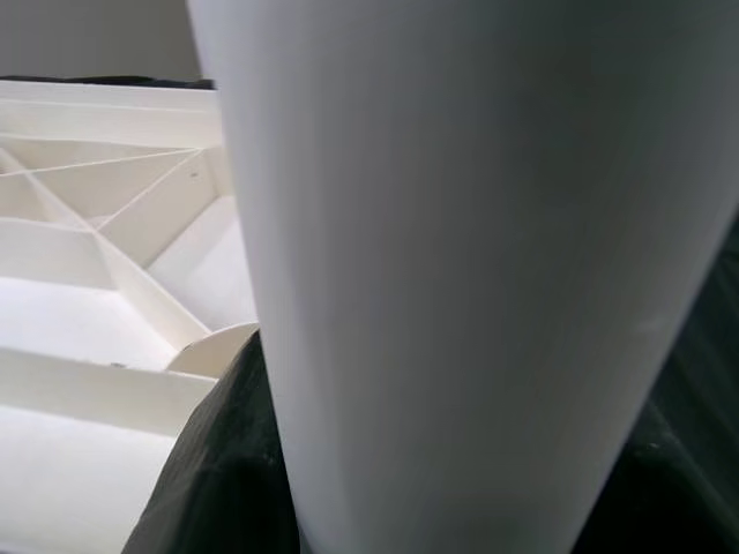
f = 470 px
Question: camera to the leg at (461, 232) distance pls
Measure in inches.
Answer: 1.8 inches

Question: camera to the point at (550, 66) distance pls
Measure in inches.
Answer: 1.5 inches

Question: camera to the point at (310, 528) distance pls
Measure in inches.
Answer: 2.4 inches

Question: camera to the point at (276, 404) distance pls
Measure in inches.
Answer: 2.4 inches

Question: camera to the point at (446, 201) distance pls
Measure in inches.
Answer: 1.7 inches

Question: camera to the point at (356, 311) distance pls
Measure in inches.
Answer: 2.0 inches

